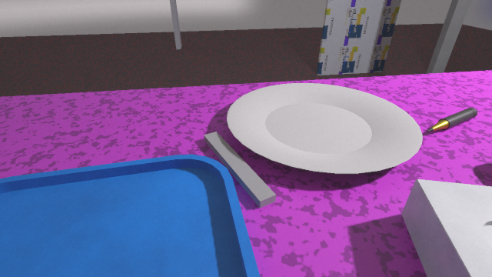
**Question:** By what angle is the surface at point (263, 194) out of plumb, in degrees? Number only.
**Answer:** 90

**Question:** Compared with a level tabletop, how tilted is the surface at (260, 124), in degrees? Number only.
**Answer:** 19

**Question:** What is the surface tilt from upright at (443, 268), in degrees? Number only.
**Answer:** 0

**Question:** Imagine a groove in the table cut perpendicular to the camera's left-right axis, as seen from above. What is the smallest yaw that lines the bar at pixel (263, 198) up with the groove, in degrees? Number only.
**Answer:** 30

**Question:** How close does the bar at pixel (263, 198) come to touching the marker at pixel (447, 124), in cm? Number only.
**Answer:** 22.4

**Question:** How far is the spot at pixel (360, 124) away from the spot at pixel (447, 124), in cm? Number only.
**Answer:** 10.3

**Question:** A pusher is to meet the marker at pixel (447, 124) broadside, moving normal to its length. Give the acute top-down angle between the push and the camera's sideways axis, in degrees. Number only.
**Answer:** 61

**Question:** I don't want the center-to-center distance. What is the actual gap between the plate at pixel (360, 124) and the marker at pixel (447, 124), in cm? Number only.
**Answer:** 1.8

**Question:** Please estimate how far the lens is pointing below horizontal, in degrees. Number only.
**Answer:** 32

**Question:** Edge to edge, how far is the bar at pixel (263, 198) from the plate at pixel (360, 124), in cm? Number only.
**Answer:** 1.2

